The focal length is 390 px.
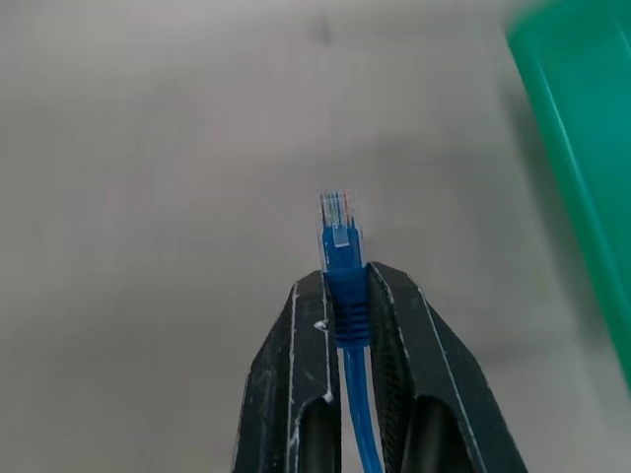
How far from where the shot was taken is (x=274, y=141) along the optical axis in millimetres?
130

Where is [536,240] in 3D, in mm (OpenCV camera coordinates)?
(75, 2, 128)

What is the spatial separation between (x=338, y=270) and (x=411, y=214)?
0.147 ft

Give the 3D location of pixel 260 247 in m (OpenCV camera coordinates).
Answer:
(-0.015, 0.004, 0.121)

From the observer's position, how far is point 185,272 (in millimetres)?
119

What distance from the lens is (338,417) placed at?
2.40 inches

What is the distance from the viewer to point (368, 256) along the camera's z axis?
4.77 inches

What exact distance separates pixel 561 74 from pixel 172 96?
124mm

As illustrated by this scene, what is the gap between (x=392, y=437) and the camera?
0.068 m

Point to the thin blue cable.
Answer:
[341, 258]

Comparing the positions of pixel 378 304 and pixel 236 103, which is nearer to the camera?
pixel 378 304

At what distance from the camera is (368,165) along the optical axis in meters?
0.130

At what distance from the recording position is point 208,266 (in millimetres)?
120

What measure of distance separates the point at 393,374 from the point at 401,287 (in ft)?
0.061

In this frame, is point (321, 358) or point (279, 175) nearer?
point (321, 358)

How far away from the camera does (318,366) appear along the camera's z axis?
0.206ft

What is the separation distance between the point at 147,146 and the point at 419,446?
0.116 metres
